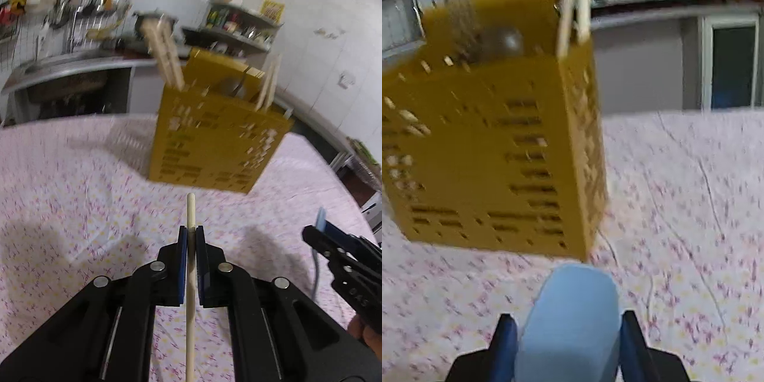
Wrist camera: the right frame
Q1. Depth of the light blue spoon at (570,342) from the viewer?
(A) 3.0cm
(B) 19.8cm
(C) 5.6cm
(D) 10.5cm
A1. D

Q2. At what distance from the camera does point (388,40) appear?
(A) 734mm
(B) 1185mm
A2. B

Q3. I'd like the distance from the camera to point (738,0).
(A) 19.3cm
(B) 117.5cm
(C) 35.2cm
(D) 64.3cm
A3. B

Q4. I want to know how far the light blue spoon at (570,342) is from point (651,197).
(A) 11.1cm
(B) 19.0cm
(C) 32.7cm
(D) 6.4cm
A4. B

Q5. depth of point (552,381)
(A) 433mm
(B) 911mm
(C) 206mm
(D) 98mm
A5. D

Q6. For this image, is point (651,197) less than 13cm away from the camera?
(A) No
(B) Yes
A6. A

